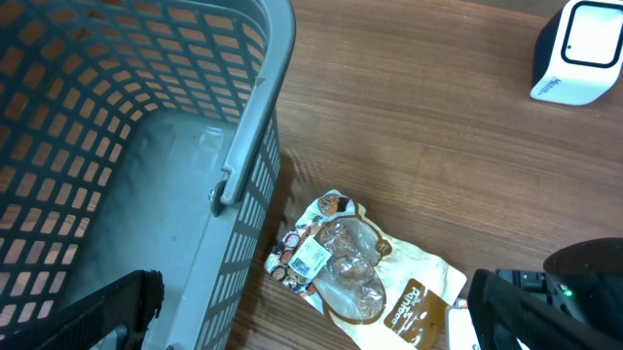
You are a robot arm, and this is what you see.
Question: Swinging the camera right or left: which one points it more away from the basket seen at [141, 79]?
Answer: Right

Question: Would telling the robot to swing its gripper rightward in the camera frame send it toward it or away from it, with respect to the snack pouch?
Answer: Toward it

